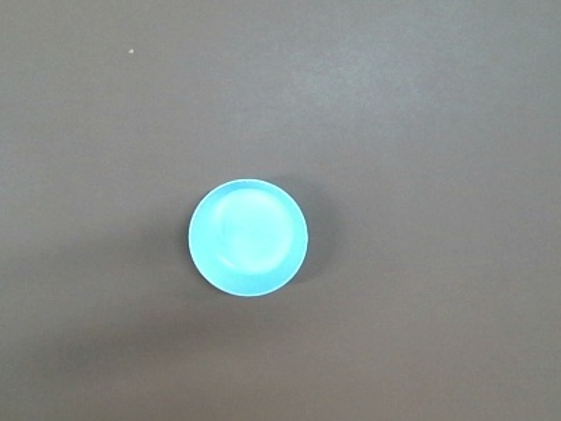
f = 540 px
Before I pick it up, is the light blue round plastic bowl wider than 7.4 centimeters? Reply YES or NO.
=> YES
